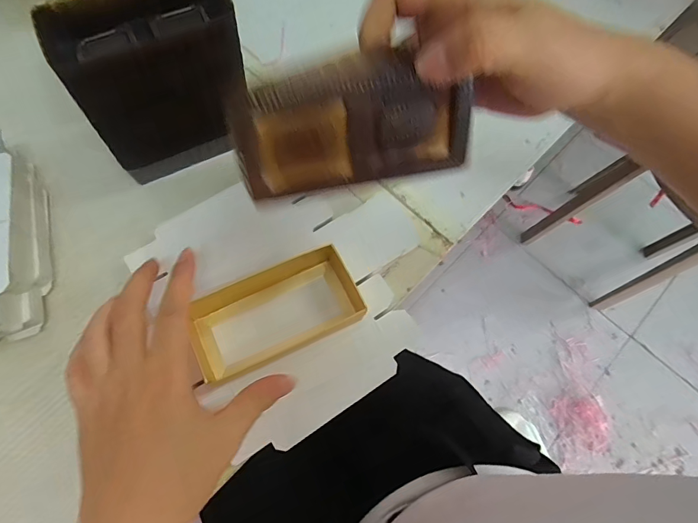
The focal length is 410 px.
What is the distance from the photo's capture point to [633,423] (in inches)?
40.93

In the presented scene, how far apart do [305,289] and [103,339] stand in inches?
5.61

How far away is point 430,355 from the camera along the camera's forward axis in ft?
3.428

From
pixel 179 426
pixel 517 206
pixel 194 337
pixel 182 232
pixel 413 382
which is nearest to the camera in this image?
pixel 179 426

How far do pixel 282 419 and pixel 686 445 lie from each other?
117.6cm

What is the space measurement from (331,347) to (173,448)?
133 millimetres

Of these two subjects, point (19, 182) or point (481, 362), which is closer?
point (19, 182)

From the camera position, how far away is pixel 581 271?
1.260 metres

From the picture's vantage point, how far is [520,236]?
3.806 ft

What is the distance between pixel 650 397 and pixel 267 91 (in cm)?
124.9

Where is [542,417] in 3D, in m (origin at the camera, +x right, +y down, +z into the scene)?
(0.453, 0.371, 1.015)

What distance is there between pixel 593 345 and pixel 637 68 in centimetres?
105.7

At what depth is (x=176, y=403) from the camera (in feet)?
0.652

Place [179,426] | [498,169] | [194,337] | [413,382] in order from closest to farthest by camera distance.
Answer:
1. [179,426]
2. [194,337]
3. [498,169]
4. [413,382]

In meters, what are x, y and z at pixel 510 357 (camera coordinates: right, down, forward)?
(0.394, 0.238, 1.053)

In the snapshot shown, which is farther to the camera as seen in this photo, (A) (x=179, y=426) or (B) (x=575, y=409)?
(B) (x=575, y=409)

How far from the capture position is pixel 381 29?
18.9 centimetres

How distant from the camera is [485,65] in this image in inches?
6.55

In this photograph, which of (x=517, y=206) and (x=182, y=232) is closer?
(x=182, y=232)

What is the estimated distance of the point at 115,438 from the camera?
18.8cm

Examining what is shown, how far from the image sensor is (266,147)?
182mm

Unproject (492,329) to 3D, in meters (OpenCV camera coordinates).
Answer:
(0.362, 0.175, 1.079)

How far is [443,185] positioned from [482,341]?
0.789 metres
